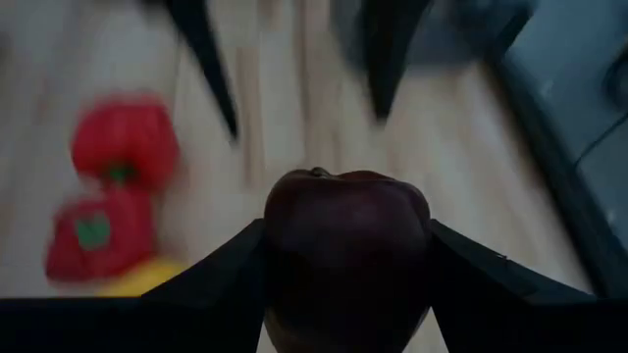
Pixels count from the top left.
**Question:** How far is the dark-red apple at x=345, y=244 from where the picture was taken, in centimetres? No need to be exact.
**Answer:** 8

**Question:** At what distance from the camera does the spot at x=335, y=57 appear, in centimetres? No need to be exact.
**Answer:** 41

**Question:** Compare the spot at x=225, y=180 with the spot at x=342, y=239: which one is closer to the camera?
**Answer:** spot at x=342, y=239

